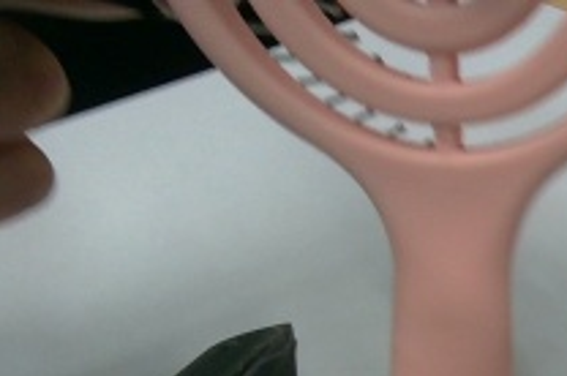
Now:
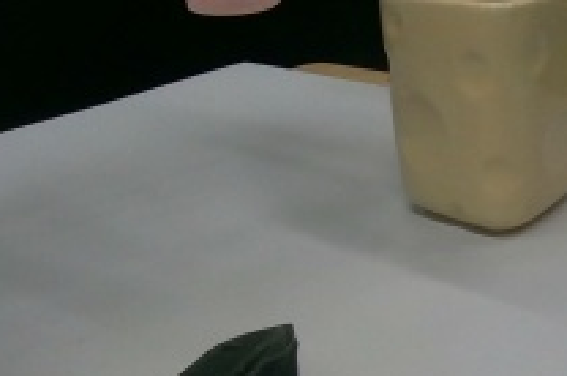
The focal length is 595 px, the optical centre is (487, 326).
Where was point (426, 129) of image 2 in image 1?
out of view
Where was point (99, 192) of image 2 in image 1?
[326, 179]
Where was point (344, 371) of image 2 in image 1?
out of view
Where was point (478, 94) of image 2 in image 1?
out of view
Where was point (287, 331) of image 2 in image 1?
on the gripper
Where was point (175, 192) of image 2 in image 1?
hidden
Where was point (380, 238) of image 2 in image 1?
out of view
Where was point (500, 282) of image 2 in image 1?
out of view
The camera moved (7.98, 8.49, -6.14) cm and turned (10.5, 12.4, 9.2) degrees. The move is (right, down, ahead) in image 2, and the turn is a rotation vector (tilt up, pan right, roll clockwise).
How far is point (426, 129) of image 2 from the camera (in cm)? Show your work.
Match in image 1: out of view, so can't triangulate
Depth ≈ 29.4 cm
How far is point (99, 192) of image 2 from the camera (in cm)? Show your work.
Match in image 1: (326, 179)
Lens distortion: small
Without the rotation = (326, 179) rotated by (-10.5, -12.4, -9.2) degrees = (168, 323)
Shift in y = 323 - 192 = 131 px
Pixels from centre = 323 - 326 = -3 px
Depth = (focal length × move down - pixels from centre × move ahead) / shift = (595 × 8.49 - (-3) × (-6.14)) / 131 = (5051.55 - 18.42) / 131 = 5033.13 / 131 = 38.4 cm
